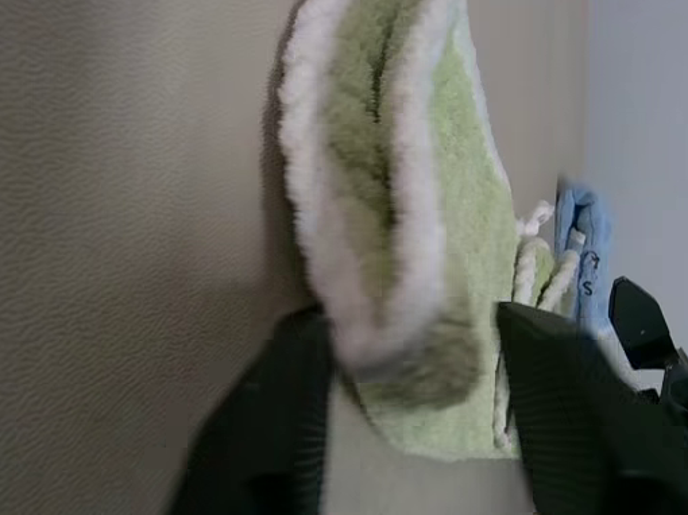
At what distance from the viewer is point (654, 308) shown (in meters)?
0.311

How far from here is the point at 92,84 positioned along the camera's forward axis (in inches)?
2.75

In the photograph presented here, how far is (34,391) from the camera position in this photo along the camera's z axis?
64 millimetres

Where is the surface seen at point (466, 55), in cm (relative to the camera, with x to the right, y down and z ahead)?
(3.2, -5.3, 14.1)

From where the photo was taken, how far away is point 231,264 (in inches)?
3.52

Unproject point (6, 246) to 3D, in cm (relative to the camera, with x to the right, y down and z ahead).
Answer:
(-3.9, -0.1, 6.1)

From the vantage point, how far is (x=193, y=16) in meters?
0.084

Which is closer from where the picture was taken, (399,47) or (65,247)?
(65,247)

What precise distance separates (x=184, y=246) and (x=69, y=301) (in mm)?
19

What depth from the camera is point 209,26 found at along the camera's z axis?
86 mm

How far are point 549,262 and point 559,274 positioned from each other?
2.2cm

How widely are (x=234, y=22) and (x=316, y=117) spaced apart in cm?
2.1

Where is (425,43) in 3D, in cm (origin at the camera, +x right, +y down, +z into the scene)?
(1.7, -4.3, 10.8)

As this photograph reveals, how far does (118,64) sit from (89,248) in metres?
0.025

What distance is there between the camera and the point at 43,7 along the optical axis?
6.5 centimetres

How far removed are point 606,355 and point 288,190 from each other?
60 mm

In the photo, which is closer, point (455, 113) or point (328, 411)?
point (328, 411)

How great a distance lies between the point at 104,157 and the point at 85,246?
0.012 metres

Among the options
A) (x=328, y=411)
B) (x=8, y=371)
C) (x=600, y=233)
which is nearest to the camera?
(x=8, y=371)

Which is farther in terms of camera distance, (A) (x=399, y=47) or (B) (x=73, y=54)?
(A) (x=399, y=47)

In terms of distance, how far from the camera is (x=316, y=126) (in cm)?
9.7

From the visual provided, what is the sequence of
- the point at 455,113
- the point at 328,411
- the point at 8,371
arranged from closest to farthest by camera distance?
1. the point at 8,371
2. the point at 328,411
3. the point at 455,113

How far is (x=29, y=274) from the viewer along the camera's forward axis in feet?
0.208
